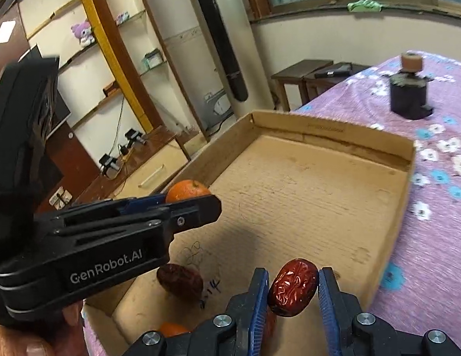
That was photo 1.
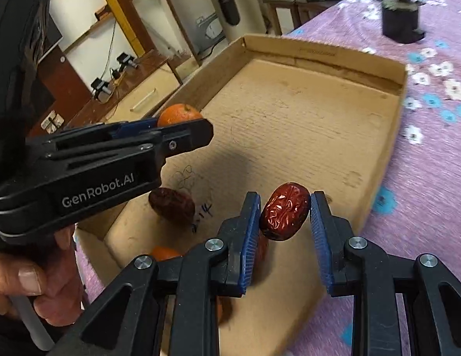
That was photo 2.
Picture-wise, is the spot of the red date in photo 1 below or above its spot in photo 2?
below
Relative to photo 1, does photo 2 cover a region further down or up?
down
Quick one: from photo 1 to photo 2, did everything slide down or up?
up
